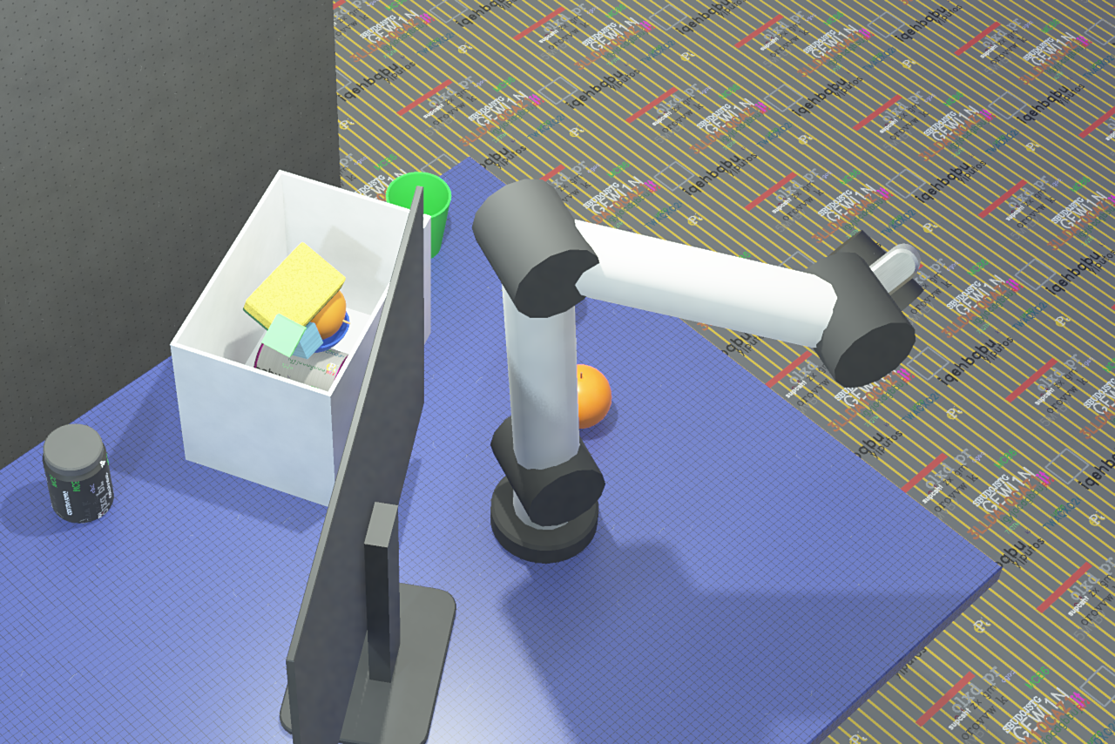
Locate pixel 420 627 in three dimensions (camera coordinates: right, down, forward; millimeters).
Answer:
(-159, 296, 2731)

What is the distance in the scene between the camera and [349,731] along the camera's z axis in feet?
8.663

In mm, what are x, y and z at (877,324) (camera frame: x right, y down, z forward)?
(332, -49, 2446)

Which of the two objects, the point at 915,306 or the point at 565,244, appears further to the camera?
the point at 915,306

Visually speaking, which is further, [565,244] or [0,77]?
[0,77]

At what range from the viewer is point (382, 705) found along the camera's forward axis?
8.739ft

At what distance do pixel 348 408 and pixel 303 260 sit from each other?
201 mm

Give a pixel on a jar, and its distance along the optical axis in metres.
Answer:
(77, 473), 2.737 metres

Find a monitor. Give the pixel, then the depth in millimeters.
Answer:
(361, 554), 2474 millimeters

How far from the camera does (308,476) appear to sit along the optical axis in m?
2.812

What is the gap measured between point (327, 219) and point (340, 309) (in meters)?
0.126

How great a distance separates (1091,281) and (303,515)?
6.672ft

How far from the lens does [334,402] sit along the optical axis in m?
2.698

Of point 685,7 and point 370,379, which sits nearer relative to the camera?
point 370,379

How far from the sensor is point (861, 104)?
15.212ft

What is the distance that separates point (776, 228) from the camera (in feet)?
14.497

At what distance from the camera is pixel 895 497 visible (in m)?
2.890

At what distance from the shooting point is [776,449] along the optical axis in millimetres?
2929

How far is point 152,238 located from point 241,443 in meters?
0.602
